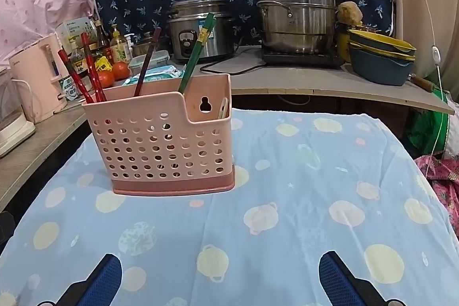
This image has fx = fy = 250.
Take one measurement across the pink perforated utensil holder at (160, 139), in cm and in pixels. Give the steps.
Physical size ~ 15.8 cm
Opposite edges: (155, 81), (163, 195)
Size in the image = sqrt((163 - 155)**2 + (195 - 81)**2) = 114 px
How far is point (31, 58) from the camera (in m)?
0.473
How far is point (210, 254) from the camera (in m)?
0.263
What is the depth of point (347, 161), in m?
0.365
